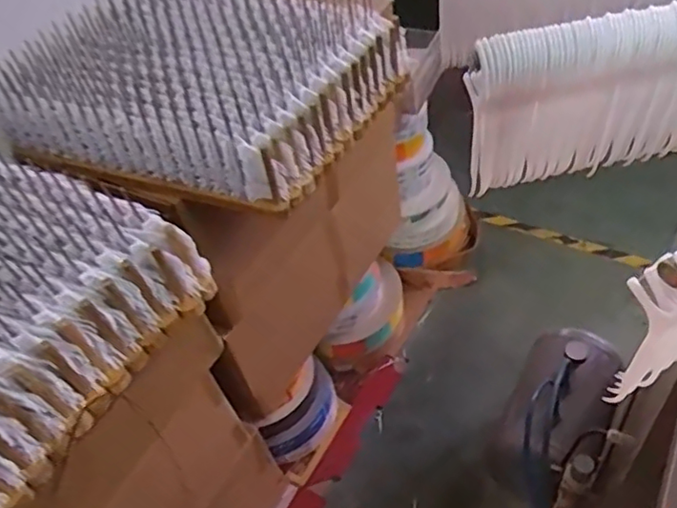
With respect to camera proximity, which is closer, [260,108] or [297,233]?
[260,108]

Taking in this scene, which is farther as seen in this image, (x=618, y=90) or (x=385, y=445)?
(x=385, y=445)

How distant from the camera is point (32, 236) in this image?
72.6 cm

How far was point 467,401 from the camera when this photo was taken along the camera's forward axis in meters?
1.52

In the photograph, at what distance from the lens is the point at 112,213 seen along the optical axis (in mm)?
745

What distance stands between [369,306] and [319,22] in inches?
31.78

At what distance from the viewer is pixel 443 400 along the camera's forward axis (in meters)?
1.55

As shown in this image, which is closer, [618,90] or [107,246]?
[618,90]

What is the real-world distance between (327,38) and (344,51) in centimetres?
4.0

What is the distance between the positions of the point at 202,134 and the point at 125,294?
27.8 centimetres

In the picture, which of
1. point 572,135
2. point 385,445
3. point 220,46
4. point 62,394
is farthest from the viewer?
point 385,445

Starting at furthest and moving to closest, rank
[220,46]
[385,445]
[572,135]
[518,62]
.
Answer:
[385,445] > [220,46] > [572,135] > [518,62]

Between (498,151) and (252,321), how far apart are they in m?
1.07

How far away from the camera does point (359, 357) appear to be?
1.64m

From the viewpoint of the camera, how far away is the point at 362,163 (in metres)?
1.32

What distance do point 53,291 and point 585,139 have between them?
59.3 centimetres

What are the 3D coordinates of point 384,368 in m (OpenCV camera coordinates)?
(0.130, 0.314, 1.636)

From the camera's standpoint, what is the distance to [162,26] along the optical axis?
109.2cm

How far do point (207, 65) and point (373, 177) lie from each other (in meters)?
0.49

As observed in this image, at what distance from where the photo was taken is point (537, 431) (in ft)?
3.23

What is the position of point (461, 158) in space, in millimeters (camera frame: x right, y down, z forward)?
(351, -263, 1708)

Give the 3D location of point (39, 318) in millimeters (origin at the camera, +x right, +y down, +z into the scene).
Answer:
(-293, 68, 653)

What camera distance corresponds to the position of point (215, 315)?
3.621ft
